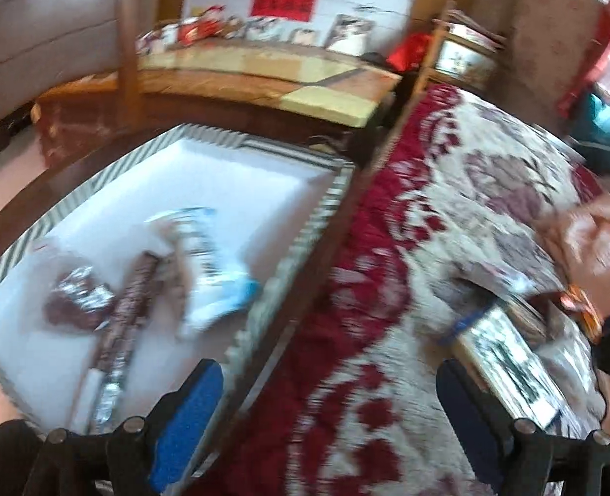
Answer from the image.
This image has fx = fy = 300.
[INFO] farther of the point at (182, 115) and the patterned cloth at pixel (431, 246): The point at (182, 115).
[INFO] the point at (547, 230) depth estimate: 16.5 inches.
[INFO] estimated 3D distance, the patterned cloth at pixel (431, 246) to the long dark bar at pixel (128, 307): 11.2 inches.
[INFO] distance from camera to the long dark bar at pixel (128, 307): 6.7 inches.
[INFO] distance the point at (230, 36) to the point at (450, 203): 86.3 inches.
